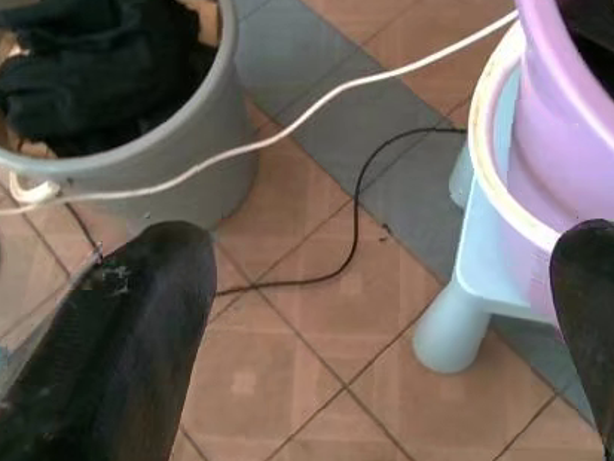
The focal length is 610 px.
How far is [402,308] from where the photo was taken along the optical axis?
0.81 m

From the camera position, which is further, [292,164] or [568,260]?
[292,164]

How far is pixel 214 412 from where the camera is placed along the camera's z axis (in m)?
0.79

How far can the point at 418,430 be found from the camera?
74.8 cm

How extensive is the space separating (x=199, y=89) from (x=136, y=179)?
0.381 ft

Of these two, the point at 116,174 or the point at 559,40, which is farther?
the point at 116,174

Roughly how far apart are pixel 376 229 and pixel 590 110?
2.047 feet

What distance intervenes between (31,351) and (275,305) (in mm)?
777

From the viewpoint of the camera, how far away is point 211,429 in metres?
0.79

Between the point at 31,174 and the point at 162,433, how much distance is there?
23.06 inches

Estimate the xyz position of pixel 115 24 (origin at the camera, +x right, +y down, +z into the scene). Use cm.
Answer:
(-18.7, -20.2, 59.8)

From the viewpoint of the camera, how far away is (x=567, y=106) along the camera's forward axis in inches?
9.59

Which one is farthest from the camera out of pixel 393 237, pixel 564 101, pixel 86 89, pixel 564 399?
pixel 393 237

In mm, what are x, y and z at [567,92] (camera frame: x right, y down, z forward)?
(107, -56, 239)

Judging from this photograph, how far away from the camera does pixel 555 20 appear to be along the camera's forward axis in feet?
0.81

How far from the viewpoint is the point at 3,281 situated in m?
0.90

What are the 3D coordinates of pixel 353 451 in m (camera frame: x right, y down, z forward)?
(0.058, 0.274, 0.751)

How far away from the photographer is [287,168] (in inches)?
35.62

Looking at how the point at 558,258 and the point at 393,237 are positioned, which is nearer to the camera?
the point at 558,258

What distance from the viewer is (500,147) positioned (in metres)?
0.37

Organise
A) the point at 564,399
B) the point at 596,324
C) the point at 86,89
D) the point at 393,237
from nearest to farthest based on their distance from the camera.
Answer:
the point at 596,324
the point at 86,89
the point at 564,399
the point at 393,237

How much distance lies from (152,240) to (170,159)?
564mm

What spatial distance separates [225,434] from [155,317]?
0.76 m
